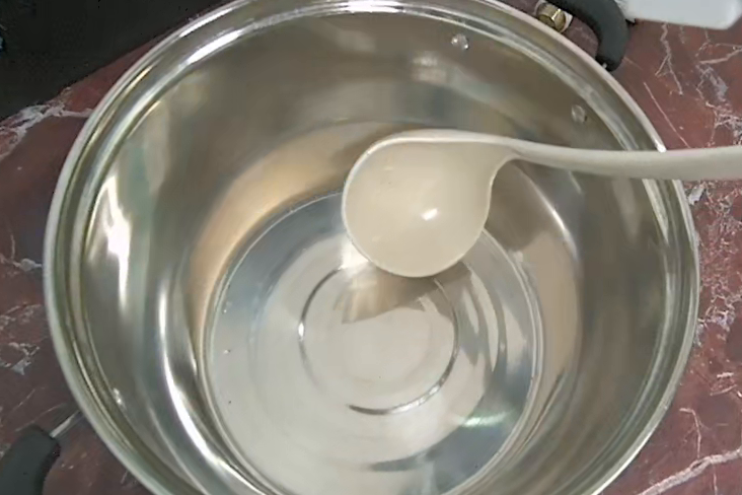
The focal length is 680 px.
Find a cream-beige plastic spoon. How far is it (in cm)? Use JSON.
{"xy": [404, 214], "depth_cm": 37.0}
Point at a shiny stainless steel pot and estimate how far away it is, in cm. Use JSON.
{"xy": [121, 272], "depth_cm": 29.3}
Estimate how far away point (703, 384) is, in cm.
38.2
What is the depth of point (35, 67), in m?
0.407
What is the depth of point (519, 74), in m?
0.359
